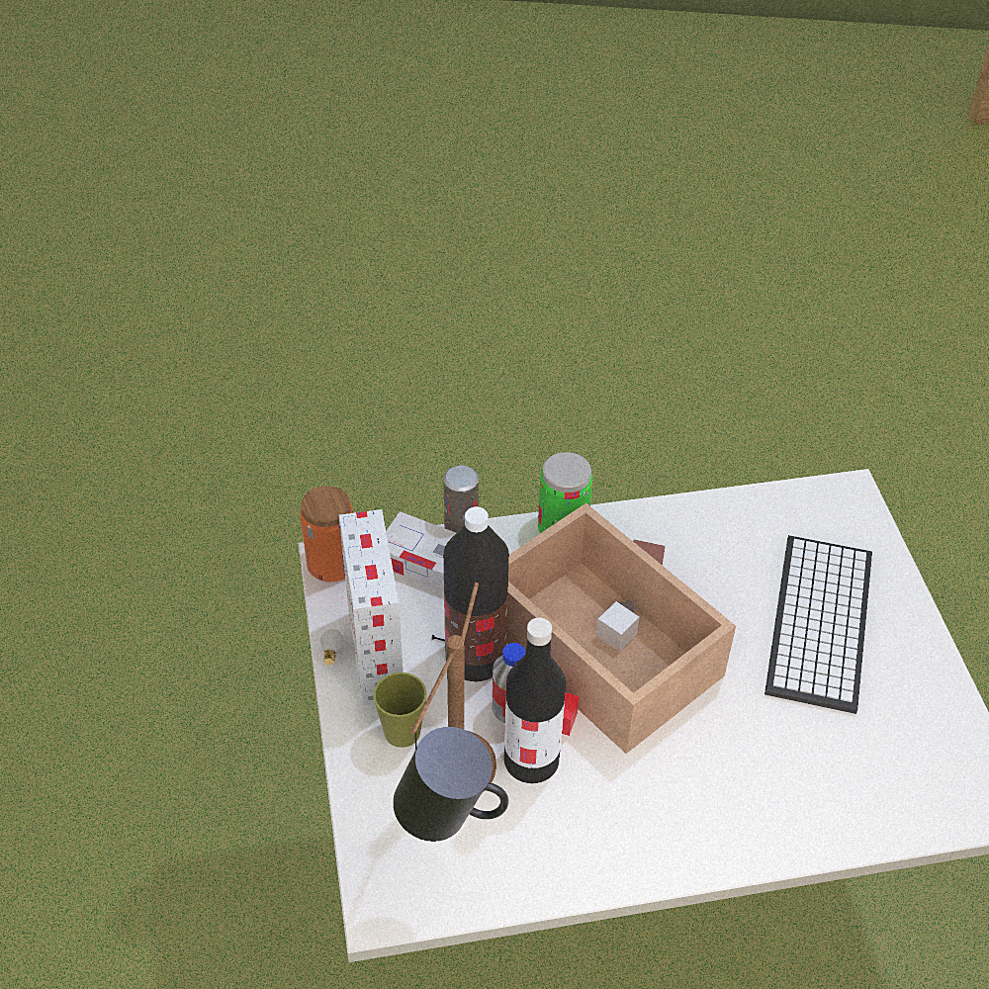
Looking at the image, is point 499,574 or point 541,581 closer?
point 499,574

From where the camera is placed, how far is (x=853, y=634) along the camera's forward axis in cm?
208.1

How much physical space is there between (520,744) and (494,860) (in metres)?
0.154

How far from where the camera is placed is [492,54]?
4648 mm

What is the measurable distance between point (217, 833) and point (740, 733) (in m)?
1.204

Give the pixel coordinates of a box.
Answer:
[371,598]

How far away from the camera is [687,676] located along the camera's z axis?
194.8 centimetres

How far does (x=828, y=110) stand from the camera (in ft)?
14.616

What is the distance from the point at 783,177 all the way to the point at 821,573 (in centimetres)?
233.8

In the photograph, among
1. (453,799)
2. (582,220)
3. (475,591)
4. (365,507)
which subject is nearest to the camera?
(453,799)

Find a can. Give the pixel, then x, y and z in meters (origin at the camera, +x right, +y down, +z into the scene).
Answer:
(459,495), at (-0.052, 0.002, 2.116)

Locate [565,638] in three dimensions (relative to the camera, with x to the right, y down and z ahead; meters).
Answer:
(0.097, 0.197, 1.942)

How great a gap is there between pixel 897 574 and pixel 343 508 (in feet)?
2.798

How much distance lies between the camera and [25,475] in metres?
3.365

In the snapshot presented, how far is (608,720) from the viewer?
1.949m

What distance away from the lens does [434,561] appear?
213.2 centimetres

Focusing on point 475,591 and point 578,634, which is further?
point 578,634

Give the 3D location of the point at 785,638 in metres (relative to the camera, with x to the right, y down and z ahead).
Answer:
(0.426, 0.210, 2.075)

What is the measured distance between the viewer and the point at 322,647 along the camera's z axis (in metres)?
2.050
